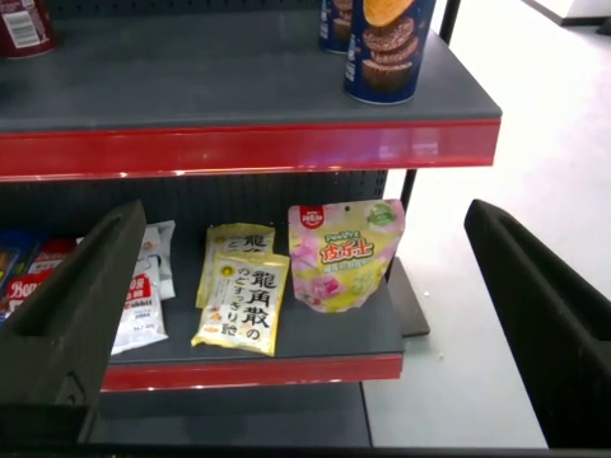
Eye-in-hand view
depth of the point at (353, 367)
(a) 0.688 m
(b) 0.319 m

a

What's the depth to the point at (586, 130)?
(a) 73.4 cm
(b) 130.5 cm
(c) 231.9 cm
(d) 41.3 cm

c

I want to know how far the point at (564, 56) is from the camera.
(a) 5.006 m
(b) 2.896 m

b

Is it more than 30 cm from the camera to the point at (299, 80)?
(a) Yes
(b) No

a

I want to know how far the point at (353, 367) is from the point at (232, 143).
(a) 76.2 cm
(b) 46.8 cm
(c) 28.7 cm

b

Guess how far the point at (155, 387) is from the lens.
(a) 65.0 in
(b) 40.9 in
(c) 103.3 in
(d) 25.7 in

d

